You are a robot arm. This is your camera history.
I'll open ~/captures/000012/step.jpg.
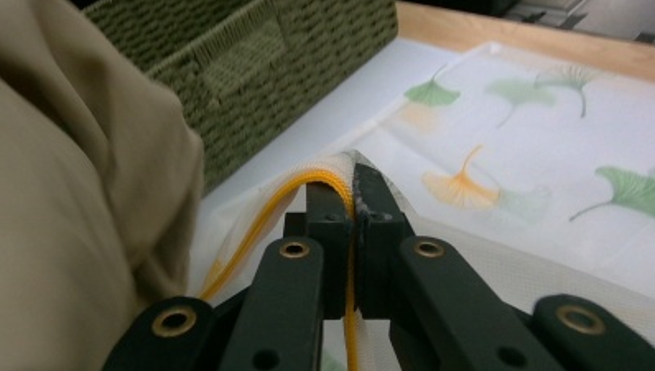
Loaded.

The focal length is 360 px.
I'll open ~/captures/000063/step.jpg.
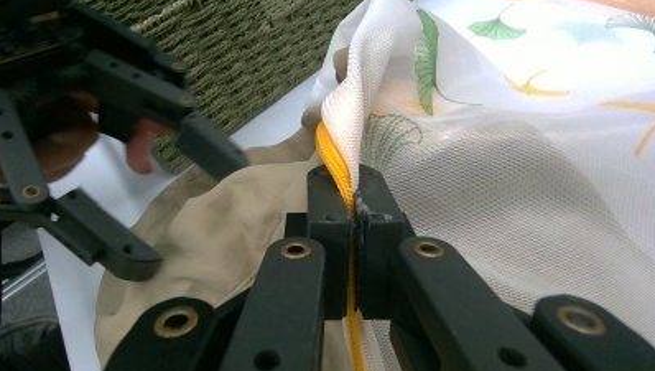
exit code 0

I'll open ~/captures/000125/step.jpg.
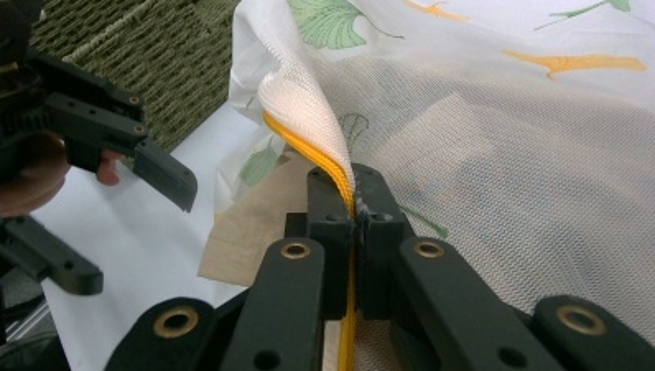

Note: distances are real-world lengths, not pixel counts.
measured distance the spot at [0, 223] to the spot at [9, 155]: 2.6 inches
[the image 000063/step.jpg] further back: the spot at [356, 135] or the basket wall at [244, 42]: The basket wall at [244, 42]
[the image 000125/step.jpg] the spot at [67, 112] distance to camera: 6.9 inches
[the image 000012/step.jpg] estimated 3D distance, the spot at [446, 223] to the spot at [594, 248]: 3.3 inches
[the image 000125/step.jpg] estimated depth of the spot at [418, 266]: 2.7 inches
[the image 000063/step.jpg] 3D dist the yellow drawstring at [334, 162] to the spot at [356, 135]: 0.5 inches
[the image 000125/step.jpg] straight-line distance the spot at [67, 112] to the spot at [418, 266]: 7.4 inches
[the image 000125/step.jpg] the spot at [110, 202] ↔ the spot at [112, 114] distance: 7.9 inches
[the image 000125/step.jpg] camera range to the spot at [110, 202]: 13.8 inches
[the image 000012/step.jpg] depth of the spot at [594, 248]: 8.4 inches
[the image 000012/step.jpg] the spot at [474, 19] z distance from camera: 15.9 inches
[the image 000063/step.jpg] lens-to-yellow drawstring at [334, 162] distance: 4.0 inches
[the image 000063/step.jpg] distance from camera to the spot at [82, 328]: 9.8 inches
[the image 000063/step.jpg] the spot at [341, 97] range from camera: 4.7 inches
